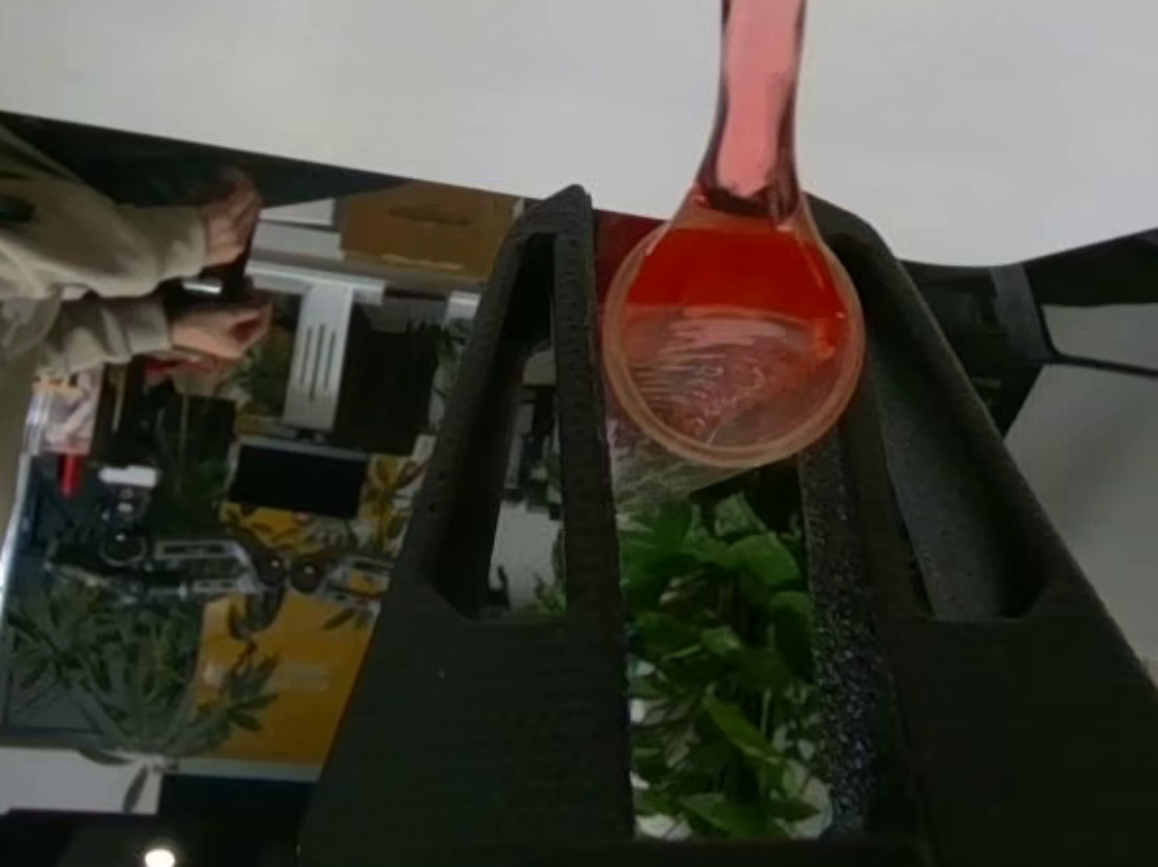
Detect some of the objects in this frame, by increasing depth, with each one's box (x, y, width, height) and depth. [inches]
- cardboard box: [339, 182, 179, 97]; 98.2 in
- green potted plant: [6, 574, 273, 235]; 138.9 in

